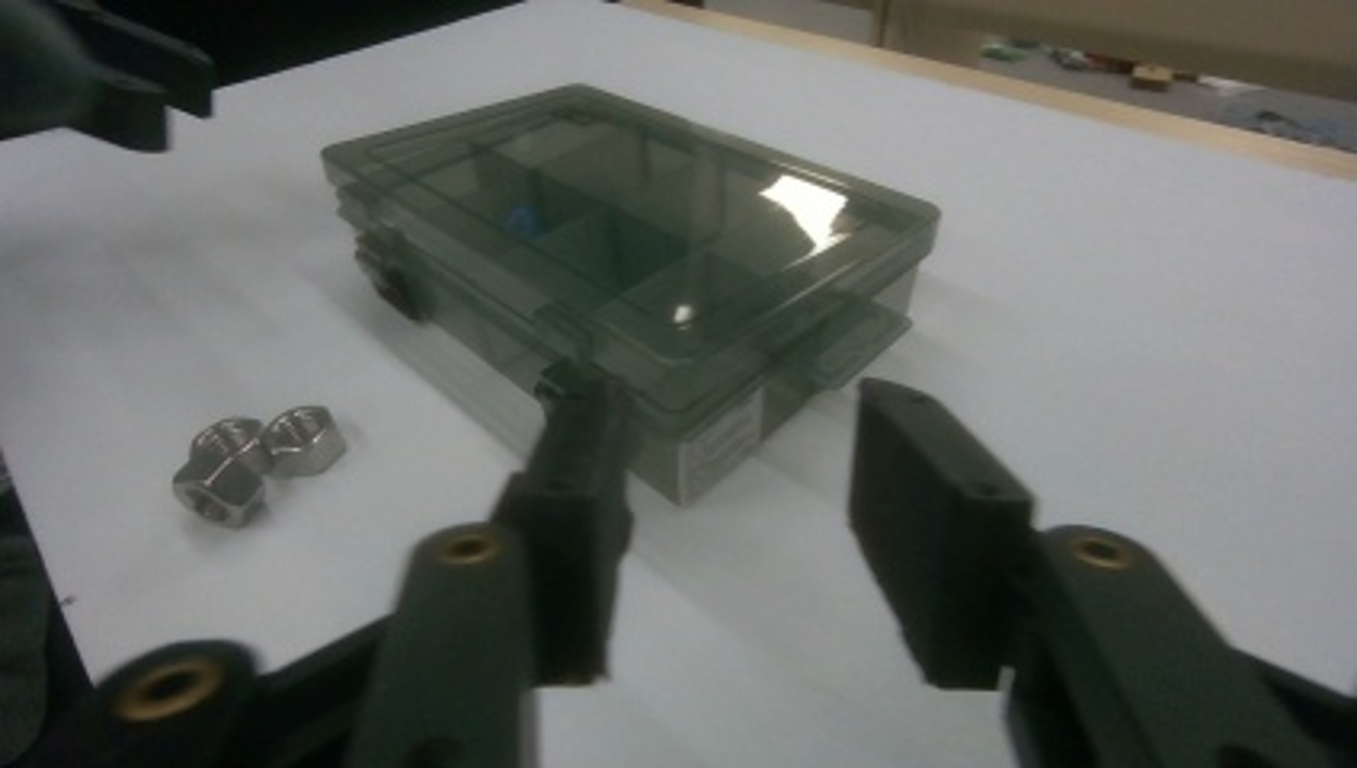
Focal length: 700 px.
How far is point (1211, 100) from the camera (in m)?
1.87
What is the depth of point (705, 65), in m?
0.49
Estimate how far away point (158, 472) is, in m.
0.23
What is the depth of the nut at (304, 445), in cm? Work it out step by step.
Physical size ~ 2.1 cm
Edge pixels: (289, 415), (317, 472)
Size in pixels = sqrt((317 - 289)**2 + (472 - 415)**2) = 64 px
Distance from the camera = focal length * physical size / size in pixels = 700 * 2.1 / 64 = 23.0 cm
